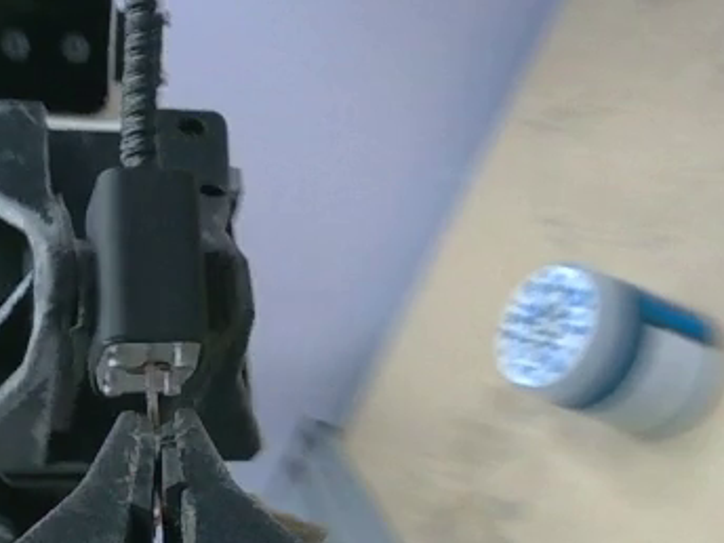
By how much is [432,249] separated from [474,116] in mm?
105

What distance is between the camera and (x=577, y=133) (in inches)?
24.73

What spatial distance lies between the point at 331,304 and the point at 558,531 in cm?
29.6

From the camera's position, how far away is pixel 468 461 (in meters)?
0.600

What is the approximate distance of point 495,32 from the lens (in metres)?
0.714

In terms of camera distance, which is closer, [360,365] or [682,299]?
[682,299]

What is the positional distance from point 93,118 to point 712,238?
327mm

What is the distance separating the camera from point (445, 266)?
0.722 meters

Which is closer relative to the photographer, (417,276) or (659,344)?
(659,344)

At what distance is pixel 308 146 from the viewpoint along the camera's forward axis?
27.64 inches

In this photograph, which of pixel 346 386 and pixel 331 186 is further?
pixel 346 386

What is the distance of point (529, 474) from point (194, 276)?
430 mm

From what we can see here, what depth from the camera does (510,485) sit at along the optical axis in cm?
55.3

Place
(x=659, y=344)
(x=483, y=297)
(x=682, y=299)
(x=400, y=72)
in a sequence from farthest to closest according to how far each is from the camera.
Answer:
(x=400, y=72) → (x=483, y=297) → (x=682, y=299) → (x=659, y=344)

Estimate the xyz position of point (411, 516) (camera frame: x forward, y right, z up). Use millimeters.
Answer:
(637, 32, -168)

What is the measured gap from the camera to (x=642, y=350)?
42.5 cm

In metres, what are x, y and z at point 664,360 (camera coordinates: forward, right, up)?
(0.427, 0.127, -0.040)

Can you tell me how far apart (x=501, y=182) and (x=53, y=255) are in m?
0.568

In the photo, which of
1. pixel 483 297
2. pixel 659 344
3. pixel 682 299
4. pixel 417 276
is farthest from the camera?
pixel 417 276

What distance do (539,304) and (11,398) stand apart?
1.079 ft

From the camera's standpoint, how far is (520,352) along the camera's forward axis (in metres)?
0.464

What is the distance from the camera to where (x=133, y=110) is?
15.5cm

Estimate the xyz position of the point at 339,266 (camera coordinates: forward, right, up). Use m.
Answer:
(0.738, -0.020, 0.004)
